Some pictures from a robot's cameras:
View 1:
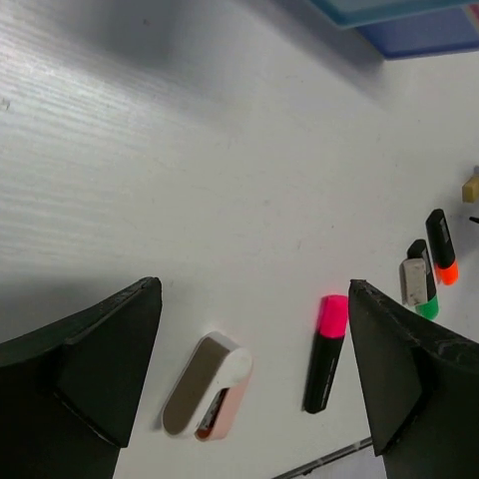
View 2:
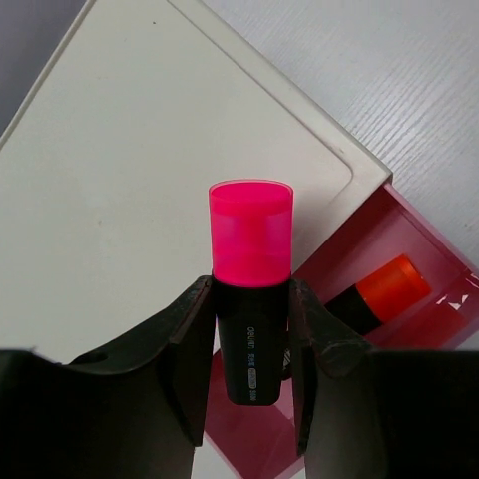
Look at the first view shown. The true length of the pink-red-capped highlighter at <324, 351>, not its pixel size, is 10.7 centimeters.
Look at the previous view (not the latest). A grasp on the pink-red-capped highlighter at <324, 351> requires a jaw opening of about 2.3 centimeters.
